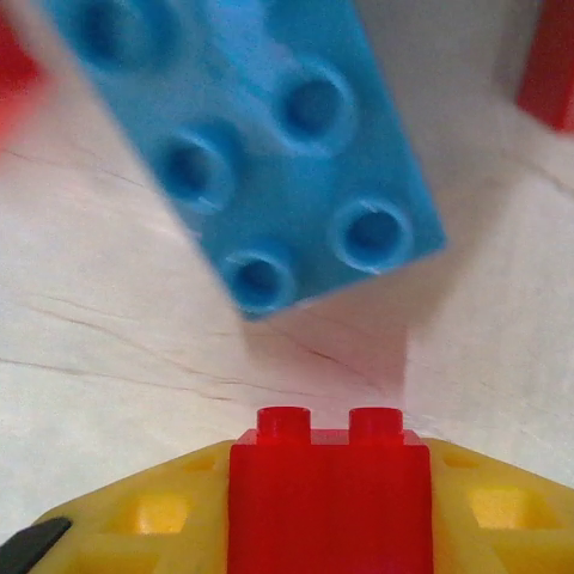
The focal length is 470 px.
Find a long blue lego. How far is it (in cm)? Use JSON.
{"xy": [252, 104], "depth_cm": 5.3}
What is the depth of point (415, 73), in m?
0.07
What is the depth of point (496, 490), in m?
0.07
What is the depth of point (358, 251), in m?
0.06
